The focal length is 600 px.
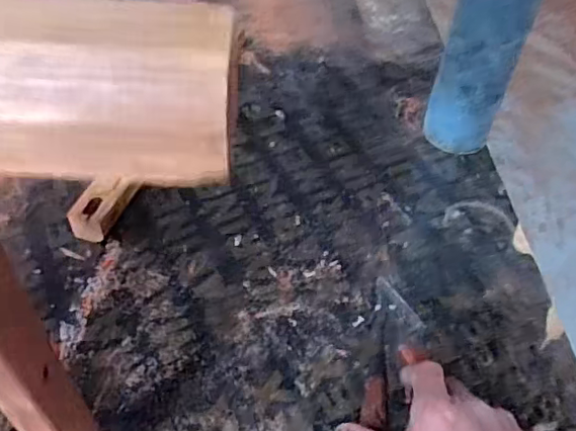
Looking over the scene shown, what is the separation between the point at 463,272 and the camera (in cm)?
52.7

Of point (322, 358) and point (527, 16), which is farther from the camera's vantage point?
point (527, 16)

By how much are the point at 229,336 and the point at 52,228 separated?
0.19m

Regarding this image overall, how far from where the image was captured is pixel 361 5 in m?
0.80

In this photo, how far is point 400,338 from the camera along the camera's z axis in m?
0.48

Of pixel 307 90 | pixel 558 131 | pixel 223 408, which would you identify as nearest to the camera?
pixel 223 408

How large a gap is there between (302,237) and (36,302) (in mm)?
227

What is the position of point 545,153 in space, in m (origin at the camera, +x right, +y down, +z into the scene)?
(0.721, -0.172, 1.679)

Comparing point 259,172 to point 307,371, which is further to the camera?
point 259,172

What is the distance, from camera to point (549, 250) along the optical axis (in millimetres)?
1368

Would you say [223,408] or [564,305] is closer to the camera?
[223,408]

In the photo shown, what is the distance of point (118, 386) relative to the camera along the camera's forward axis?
1.445 feet

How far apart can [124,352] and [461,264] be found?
29.7 cm

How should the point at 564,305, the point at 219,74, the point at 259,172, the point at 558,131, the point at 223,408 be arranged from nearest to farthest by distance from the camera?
1. the point at 219,74
2. the point at 223,408
3. the point at 259,172
4. the point at 564,305
5. the point at 558,131

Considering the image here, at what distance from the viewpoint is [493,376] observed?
1.488 feet

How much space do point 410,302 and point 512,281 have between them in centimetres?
9.6

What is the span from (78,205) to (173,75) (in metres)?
0.41

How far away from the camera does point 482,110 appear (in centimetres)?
57.8

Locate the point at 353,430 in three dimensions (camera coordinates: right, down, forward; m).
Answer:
(0.044, 0.143, 0.388)

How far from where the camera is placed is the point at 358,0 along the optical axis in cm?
81.1

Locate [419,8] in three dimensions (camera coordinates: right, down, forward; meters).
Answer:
(0.171, -0.267, 0.799)

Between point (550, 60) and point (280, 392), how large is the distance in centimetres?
172.2

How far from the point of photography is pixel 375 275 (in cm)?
52.1
